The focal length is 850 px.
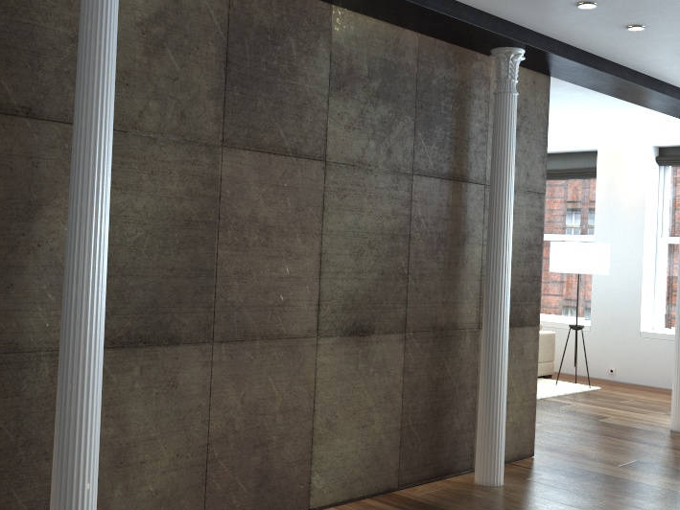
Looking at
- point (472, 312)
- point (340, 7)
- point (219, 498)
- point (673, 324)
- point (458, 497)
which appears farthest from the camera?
point (673, 324)

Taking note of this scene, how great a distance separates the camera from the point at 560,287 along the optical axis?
11678 millimetres

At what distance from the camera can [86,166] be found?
11.6 ft

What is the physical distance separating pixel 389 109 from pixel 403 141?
0.22 m

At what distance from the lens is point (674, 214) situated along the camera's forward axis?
1056 centimetres

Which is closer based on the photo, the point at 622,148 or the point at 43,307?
the point at 43,307

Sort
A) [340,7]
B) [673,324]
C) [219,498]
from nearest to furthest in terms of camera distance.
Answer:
[219,498] < [340,7] < [673,324]

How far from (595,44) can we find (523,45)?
2.06ft

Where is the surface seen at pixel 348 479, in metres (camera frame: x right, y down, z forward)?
(0.05, 1.33, 5.08)

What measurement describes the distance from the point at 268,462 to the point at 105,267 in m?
1.59

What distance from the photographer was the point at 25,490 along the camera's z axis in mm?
3722

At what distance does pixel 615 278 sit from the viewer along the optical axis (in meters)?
10.7

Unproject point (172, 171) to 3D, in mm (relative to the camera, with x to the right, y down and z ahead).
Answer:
(-816, -409, 4163)

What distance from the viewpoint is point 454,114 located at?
18.5 feet

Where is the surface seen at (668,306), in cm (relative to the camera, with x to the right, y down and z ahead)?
(412, 64, 1056)

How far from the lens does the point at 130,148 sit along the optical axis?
13.1 ft

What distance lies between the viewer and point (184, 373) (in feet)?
14.0

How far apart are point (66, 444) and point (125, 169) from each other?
1.26 metres

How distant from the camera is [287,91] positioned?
4640 mm

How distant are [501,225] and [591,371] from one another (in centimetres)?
602

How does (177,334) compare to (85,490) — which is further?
(177,334)

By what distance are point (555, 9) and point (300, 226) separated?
79.0 inches

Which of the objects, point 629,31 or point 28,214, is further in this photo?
point 629,31
